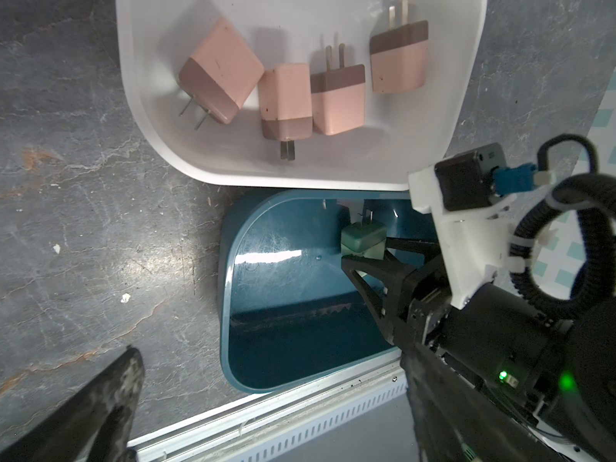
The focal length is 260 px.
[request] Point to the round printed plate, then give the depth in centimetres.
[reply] I don't see any round printed plate in this image.
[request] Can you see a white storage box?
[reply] Yes.
